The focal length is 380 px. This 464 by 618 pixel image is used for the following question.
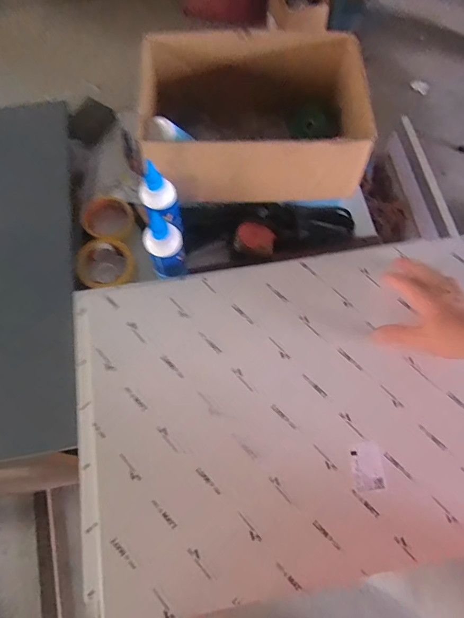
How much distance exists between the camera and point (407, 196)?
101.2 cm

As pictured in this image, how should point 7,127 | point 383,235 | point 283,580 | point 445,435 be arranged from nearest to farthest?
point 283,580
point 445,435
point 7,127
point 383,235

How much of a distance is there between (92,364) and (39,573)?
3.479 ft

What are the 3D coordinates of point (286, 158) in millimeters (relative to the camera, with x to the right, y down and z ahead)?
(85, -232, 582)

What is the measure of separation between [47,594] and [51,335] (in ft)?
2.810

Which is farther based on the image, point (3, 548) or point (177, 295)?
point (3, 548)

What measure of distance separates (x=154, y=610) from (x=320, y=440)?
0.899 ft

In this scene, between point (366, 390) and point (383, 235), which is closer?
point (366, 390)

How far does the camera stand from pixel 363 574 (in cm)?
44.5

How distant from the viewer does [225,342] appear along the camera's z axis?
1.774 feet

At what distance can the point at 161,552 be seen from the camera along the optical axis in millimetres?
448

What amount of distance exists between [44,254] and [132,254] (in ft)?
0.964

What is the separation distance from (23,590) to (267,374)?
3.885ft

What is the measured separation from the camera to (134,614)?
426 millimetres

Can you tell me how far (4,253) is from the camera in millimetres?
823

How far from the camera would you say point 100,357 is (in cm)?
52.9

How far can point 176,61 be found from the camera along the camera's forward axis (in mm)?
700

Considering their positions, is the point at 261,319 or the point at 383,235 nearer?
the point at 261,319

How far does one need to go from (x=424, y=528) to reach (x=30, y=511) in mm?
1249

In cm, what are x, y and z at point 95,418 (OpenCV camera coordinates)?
(-18.3, 14.7, 50.5)

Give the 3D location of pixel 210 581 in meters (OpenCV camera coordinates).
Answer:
(-0.026, 0.318, 0.440)

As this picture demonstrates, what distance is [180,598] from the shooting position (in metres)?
0.433

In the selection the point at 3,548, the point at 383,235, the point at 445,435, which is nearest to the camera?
the point at 445,435
